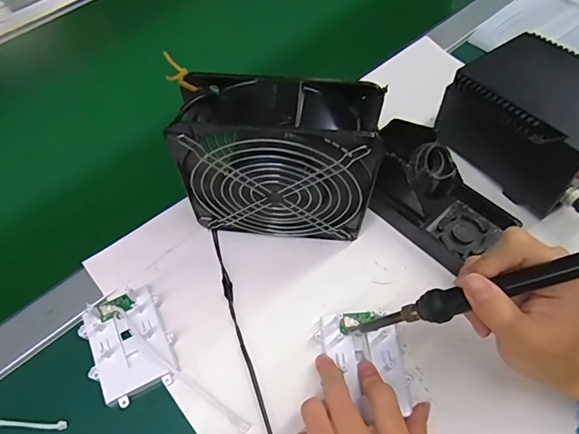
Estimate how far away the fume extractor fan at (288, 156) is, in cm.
35.3
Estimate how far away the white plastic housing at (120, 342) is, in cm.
35.1
